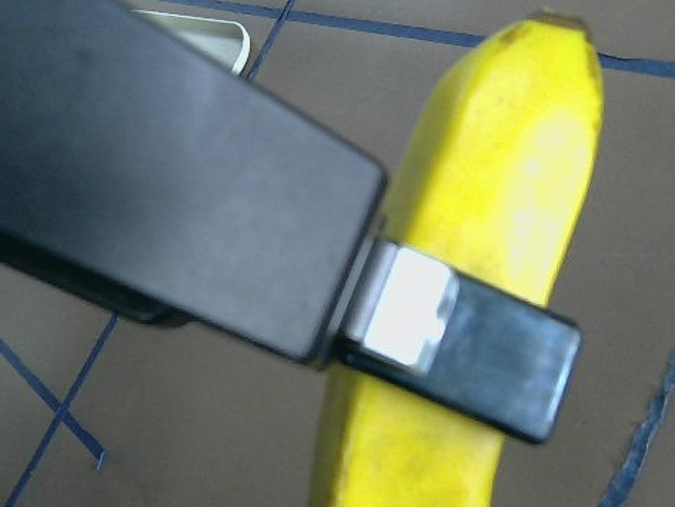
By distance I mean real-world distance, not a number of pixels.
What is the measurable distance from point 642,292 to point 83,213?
0.33m

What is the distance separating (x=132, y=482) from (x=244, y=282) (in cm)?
44.1

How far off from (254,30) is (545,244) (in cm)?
52.2

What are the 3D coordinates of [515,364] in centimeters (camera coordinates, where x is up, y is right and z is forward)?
(-2.0, 3.2, 12.3)

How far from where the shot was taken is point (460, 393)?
0.397 ft

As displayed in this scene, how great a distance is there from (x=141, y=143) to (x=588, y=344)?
0.31 meters

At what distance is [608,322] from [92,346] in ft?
1.35

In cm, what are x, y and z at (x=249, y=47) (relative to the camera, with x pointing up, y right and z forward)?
(18.6, -8.0, 58.6)

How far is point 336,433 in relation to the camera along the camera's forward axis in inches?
5.15

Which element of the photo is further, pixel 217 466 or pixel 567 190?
pixel 217 466

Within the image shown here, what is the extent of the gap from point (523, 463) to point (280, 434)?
15.7 centimetres

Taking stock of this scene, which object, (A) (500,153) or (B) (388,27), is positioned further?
(B) (388,27)

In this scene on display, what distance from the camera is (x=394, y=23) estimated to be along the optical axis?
0.51 m

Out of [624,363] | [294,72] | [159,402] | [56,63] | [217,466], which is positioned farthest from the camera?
[294,72]

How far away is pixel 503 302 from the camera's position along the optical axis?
0.12m

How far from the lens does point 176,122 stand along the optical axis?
0.308ft

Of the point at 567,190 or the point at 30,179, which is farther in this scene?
the point at 567,190

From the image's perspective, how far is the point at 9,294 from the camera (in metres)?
0.66

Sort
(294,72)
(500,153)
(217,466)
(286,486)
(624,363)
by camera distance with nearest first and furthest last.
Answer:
(500,153) < (624,363) < (286,486) < (217,466) < (294,72)

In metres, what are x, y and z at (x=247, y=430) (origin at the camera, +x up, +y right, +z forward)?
(-0.120, -0.061, 0.449)

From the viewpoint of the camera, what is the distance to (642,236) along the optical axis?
1.178 feet

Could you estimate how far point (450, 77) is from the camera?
14.9cm

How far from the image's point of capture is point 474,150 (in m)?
0.13
